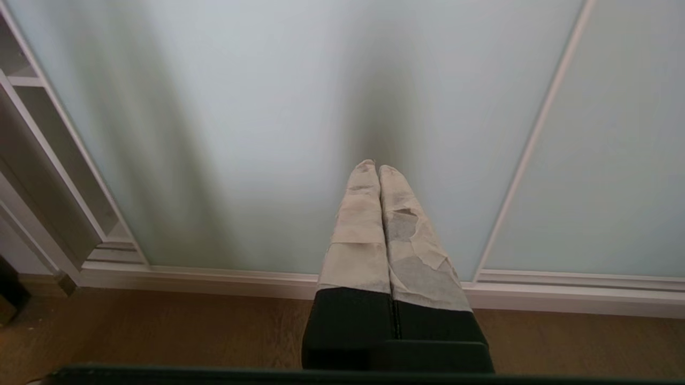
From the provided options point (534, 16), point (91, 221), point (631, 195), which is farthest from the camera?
point (91, 221)

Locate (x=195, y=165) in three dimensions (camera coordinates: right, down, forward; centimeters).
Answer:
(-27.2, -4.6, 62.6)

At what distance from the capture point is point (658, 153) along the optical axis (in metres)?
0.544

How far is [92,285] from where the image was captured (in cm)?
88.4

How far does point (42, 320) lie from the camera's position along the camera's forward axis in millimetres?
823

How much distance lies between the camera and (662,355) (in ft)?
2.472

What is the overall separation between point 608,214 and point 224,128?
710 mm

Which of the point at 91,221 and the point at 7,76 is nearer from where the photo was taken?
the point at 7,76

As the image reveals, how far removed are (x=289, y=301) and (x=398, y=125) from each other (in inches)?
21.06

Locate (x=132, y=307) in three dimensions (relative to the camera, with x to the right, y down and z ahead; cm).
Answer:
(-52.7, 29.1, 84.6)

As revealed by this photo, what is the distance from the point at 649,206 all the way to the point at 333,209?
578 millimetres

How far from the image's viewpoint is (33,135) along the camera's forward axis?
698 mm

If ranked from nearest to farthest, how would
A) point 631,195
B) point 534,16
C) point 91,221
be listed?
1. point 534,16
2. point 631,195
3. point 91,221

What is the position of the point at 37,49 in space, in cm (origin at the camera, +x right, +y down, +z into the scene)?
(-45.5, -20.8, 50.3)

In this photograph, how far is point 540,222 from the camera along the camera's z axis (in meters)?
0.658

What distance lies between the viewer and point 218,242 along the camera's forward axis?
2.505 feet

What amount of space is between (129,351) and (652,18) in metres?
1.105

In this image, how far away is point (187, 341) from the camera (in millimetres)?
786

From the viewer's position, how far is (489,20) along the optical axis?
0.441 meters

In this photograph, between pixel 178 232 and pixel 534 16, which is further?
pixel 178 232

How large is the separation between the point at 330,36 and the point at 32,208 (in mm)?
725

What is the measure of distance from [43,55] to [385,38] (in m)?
0.507

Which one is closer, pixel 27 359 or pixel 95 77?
pixel 95 77
